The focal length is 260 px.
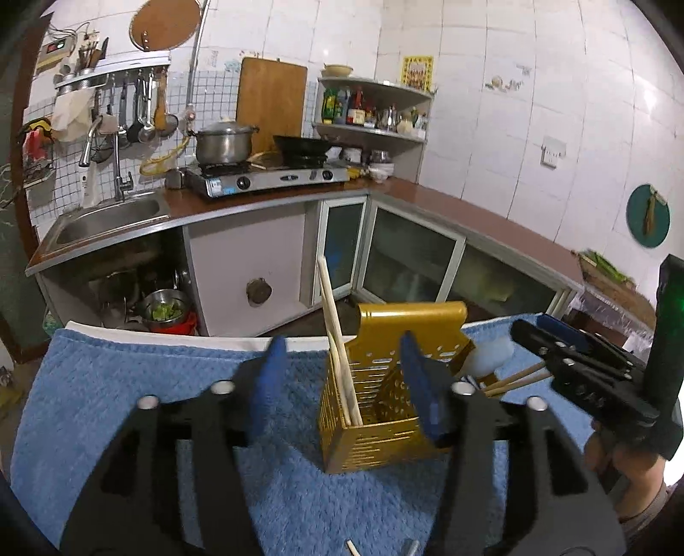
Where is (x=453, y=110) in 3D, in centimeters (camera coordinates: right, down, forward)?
(71.5, -103.7, 134.0)

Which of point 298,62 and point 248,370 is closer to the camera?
point 248,370

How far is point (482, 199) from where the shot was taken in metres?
1.425

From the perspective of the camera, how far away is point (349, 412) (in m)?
0.163

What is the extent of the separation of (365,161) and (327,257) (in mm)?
844

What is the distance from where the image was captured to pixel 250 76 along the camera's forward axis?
106.9 centimetres

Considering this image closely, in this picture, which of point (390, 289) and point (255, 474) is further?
point (390, 289)

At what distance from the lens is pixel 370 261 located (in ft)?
4.890

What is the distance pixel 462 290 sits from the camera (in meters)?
1.126

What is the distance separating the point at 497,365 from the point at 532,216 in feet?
4.777

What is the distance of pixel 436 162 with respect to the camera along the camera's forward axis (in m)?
1.563

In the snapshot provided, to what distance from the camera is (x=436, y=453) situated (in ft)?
0.774

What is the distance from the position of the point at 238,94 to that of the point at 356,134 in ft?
2.920

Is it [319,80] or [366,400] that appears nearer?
[366,400]

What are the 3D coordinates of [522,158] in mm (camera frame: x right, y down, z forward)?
(1037, -657, 1151)

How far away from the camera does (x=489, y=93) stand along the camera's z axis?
1.129 metres

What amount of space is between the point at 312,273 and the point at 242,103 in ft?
3.291
